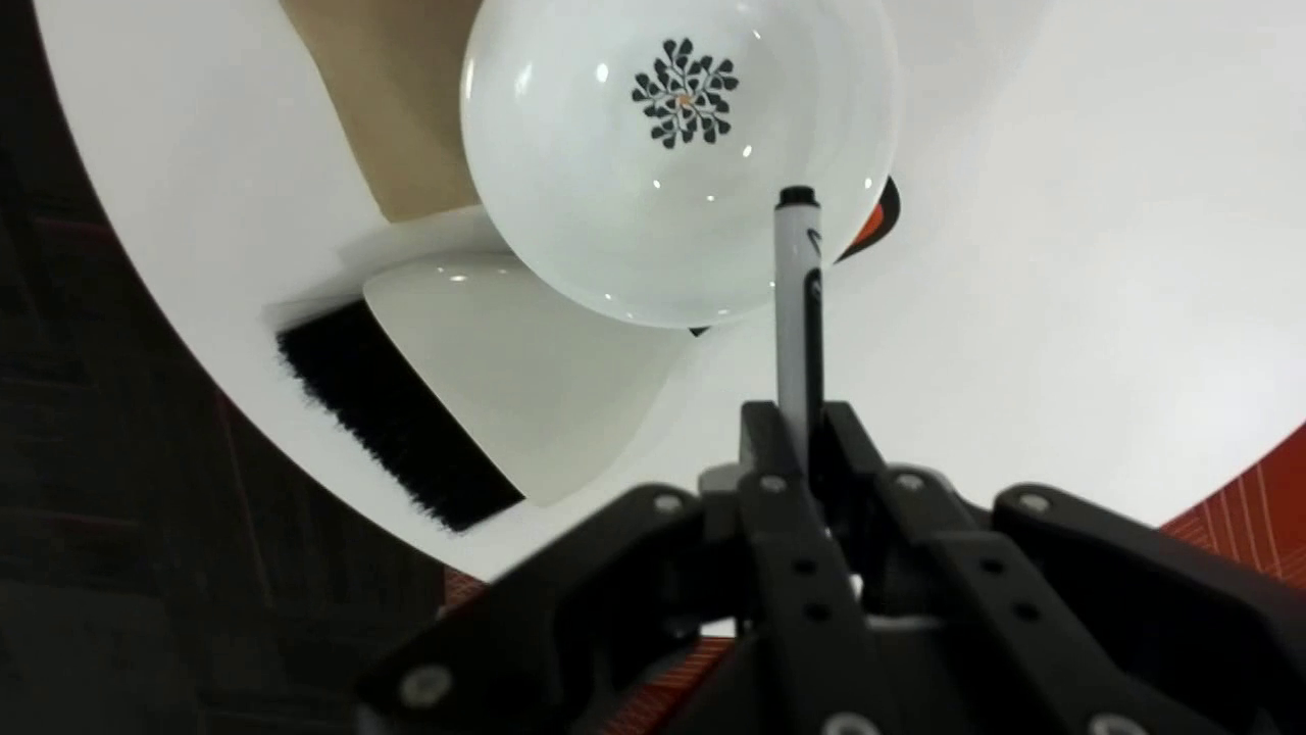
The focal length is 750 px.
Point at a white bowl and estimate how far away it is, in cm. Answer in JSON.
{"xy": [633, 175], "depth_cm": 29.2}
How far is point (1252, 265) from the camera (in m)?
0.339
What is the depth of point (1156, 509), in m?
0.421
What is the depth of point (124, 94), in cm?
31.2
